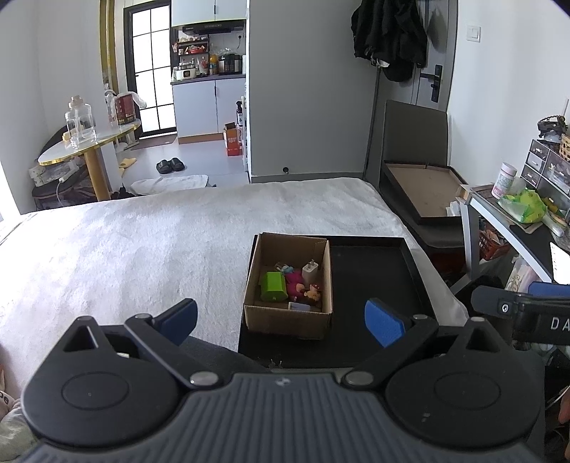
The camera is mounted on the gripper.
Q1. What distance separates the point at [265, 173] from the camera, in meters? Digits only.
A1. 1.882

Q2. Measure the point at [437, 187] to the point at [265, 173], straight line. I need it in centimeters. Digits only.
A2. 122.9

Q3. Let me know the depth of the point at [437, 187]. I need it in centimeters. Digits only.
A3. 94.6

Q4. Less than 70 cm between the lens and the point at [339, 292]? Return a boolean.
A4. true

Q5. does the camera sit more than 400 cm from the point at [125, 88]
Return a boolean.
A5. false

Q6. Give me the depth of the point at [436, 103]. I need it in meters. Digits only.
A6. 1.036

